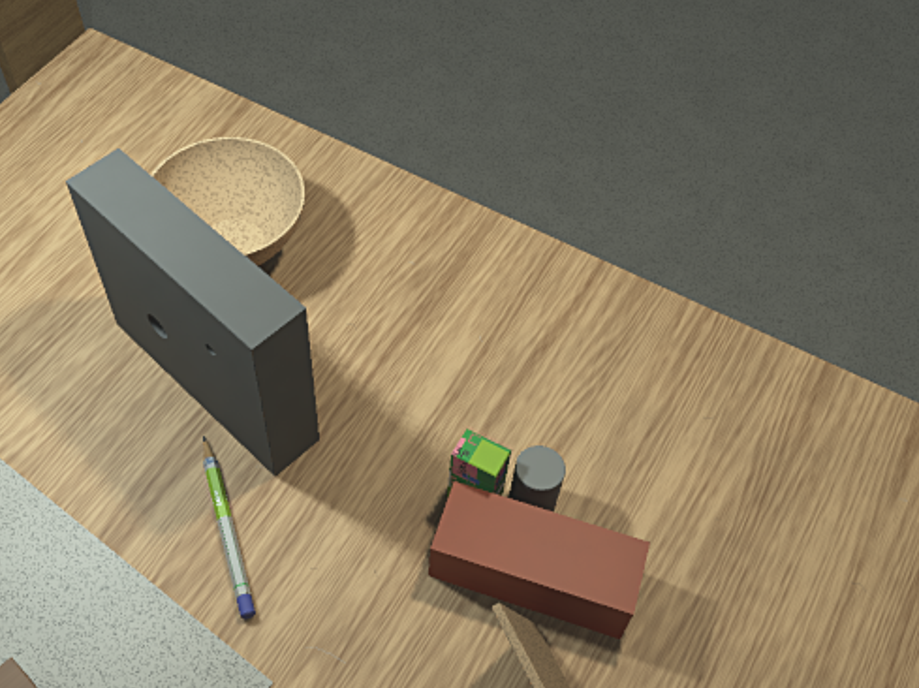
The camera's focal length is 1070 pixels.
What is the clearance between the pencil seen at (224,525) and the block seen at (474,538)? approx. 11.4 centimeters
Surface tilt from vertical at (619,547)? approx. 90°
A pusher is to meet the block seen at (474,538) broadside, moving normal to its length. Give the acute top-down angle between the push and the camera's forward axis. approx. 17°
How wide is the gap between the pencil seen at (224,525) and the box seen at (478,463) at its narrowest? approx. 14.4 centimeters
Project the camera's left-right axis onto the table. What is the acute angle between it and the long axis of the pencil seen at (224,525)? approx. 70°
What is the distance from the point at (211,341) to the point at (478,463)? approx. 18.4 centimeters
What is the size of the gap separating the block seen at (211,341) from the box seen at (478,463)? approx. 10.0 centimeters
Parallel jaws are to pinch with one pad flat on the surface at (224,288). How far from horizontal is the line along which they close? approx. 90°
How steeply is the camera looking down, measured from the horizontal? approx. 55°
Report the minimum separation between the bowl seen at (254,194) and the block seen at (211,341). approx. 0.9 centimeters
